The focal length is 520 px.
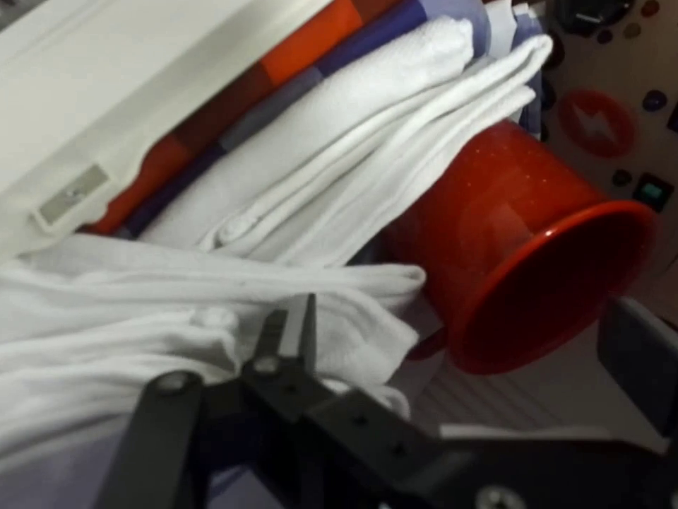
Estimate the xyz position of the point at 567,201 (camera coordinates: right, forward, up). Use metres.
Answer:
(0.076, 0.169, 0.018)

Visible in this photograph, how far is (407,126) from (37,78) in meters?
0.11

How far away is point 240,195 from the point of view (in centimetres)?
16.2

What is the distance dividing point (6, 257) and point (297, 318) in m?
0.08

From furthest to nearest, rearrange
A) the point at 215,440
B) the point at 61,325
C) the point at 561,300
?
the point at 561,300 → the point at 61,325 → the point at 215,440

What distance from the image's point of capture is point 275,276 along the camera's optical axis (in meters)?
0.15

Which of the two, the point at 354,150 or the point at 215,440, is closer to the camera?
the point at 215,440

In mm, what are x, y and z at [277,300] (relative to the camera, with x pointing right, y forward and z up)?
(-18, 153, -13)

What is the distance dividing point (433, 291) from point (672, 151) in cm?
13.9

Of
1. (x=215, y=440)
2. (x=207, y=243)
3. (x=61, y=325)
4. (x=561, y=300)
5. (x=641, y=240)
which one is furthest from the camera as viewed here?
(x=561, y=300)

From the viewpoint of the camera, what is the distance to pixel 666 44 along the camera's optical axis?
19.9cm

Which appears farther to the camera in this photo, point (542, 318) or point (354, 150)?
point (542, 318)

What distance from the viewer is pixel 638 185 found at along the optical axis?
25.8 centimetres

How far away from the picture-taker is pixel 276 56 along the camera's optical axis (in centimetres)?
16.8

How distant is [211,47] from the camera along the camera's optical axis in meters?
0.15

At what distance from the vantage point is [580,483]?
8.6 cm

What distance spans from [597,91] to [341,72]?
0.14 meters

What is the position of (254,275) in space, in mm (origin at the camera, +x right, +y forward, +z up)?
(-24, 152, -6)

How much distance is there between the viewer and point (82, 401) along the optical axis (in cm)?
13.2

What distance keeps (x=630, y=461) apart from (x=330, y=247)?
3.96 inches

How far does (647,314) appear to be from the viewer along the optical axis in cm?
14.1

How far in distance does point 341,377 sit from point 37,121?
11.1 centimetres

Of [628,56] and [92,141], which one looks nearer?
[92,141]
